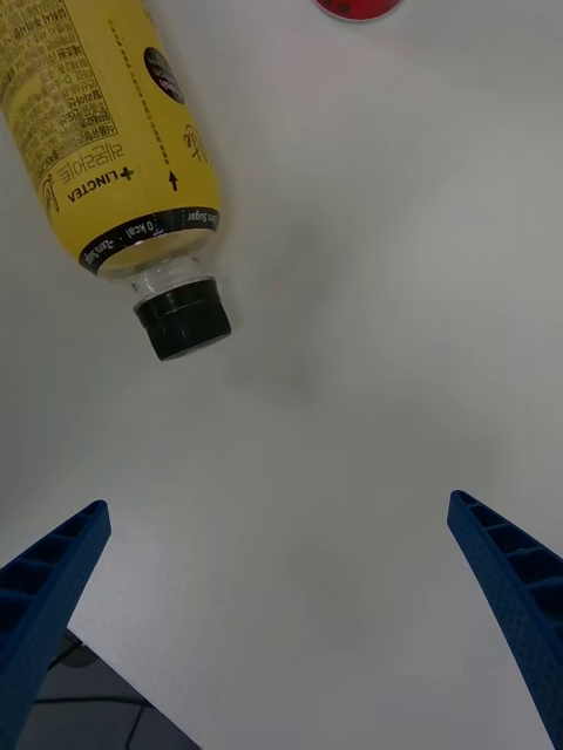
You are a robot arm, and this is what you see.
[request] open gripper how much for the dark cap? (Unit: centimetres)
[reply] About 2.8 cm.
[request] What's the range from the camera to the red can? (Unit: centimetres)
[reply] About 19.9 cm.
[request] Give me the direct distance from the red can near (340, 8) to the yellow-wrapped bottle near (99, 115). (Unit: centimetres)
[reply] About 12.9 cm.
